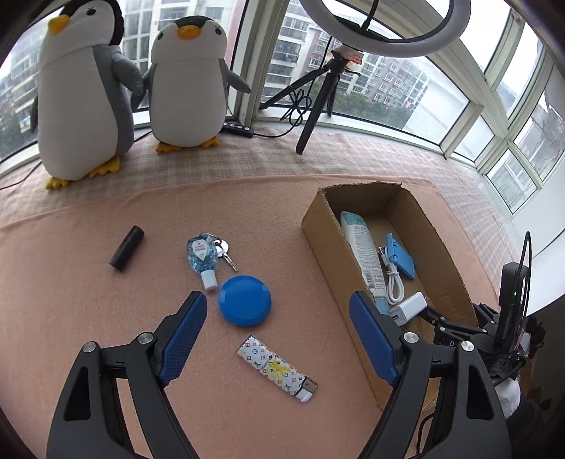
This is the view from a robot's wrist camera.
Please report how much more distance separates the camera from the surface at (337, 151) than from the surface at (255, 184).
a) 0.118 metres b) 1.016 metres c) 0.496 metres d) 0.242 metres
a

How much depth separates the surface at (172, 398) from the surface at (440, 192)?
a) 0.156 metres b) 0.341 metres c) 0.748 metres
b

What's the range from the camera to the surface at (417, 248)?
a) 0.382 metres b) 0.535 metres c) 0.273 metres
c

